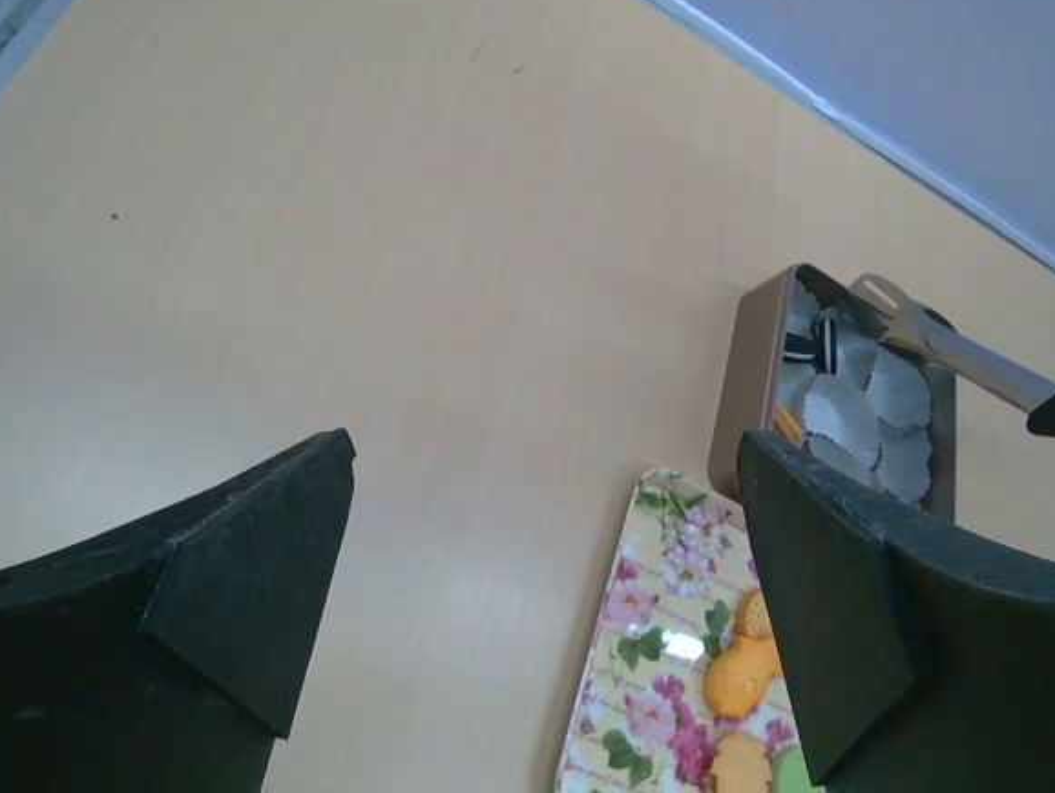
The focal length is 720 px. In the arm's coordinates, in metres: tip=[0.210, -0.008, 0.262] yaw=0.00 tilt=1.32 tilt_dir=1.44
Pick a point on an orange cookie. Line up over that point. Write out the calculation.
Orange cookie: at (752, 627)
Going straight down, the gripper lands at: (331, 571)
Offset right in the picture ~ 0.261 m
Offset up in the picture ~ -0.023 m
Picture right, in the arm's axes = (cos(yaw), sin(yaw)) = (cos(0.00), sin(0.00)) = (1.000, 0.000)
Picture up, in the arm's axes = (-sin(yaw), cos(yaw)) = (0.000, 1.000)
Move = offset right * picture right + offset up * picture up = 0.261 * (1.000, 0.000) + (-0.023) * (0.000, 1.000) = (0.261, -0.023) m
Goal = tip + move = (0.210, -0.008) + (0.261, -0.023) = (0.471, -0.031) m
Distance to move = sqrt(0.261**2 + (-0.023)**2) = 0.262 m
Already lined up (within 0.02 m)? 0.262 >= 0.02, so no
